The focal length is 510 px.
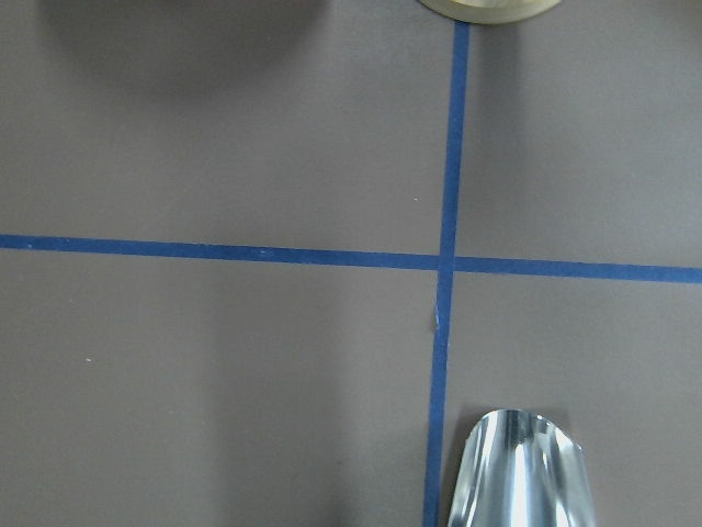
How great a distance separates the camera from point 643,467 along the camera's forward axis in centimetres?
32.9

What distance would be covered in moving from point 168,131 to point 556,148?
25.8 centimetres

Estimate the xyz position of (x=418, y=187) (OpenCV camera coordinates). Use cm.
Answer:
(4.4, -4.9, 33.5)

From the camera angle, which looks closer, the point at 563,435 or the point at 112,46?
the point at 563,435

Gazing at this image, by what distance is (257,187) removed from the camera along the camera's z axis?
342mm

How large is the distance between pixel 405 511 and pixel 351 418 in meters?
0.07

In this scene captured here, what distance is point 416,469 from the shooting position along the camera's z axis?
13.35 inches

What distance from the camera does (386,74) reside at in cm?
33.4

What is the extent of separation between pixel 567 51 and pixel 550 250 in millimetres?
129

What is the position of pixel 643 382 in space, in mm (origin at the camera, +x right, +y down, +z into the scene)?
(189, 78, 328)

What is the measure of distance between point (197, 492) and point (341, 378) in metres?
0.13

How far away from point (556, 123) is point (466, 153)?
0.06 meters

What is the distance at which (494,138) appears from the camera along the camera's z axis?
0.33 m

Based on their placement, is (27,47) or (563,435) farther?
(27,47)

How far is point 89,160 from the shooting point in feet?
1.14

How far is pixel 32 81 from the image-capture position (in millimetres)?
350

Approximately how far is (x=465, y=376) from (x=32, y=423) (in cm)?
30.3

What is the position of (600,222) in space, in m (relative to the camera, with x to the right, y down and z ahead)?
(0.160, -0.026, 0.328)

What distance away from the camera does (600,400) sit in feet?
1.08

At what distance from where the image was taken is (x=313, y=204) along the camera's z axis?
1.114ft
